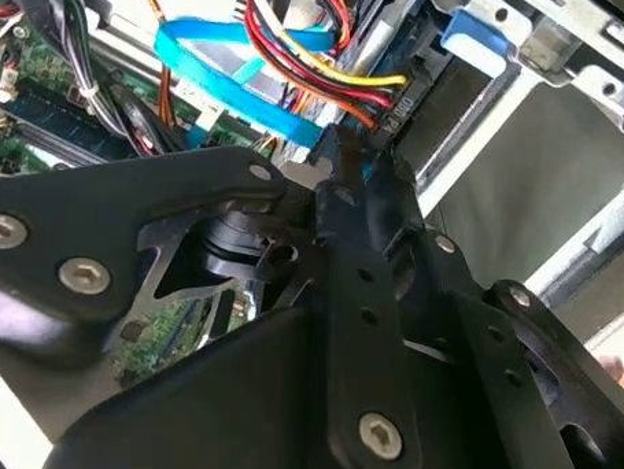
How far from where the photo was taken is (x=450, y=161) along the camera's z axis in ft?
0.51

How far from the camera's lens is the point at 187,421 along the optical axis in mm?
63

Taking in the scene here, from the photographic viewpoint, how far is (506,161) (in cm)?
25.7

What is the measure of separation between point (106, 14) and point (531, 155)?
230 mm

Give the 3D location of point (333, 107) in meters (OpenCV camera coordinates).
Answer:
(0.006, -0.036, 0.154)

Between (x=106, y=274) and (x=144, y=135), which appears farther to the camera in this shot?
(x=144, y=135)

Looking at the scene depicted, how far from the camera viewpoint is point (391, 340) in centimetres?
8.0

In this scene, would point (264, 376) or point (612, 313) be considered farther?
point (612, 313)

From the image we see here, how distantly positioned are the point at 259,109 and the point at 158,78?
177mm

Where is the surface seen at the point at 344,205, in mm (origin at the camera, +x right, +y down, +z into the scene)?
(7, -6, 117)

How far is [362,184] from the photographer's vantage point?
0.13 meters

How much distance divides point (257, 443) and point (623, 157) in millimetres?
163

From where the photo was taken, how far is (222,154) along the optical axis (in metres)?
0.11

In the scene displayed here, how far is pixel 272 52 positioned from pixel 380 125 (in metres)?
0.04

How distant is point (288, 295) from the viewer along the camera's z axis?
10.3 cm

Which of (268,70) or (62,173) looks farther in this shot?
(268,70)

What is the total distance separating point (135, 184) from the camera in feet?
0.29

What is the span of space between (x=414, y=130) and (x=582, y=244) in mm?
58

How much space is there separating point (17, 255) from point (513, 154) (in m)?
0.23

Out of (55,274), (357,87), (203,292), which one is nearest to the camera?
(55,274)

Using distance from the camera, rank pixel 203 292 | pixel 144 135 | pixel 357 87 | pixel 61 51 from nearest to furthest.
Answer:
pixel 203 292 < pixel 357 87 < pixel 61 51 < pixel 144 135

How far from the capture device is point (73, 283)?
68 mm

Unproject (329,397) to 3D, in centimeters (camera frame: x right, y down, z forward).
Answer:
(0.2, 1.9, 6.6)
